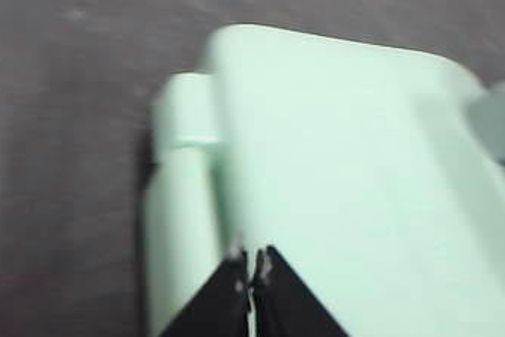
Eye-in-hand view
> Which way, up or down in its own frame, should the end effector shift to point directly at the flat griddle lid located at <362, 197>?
down
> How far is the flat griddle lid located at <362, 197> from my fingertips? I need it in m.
0.176
